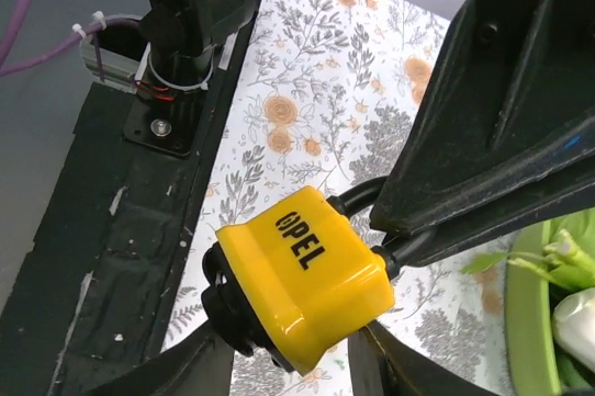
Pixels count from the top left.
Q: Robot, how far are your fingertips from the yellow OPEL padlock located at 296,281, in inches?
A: 1.7
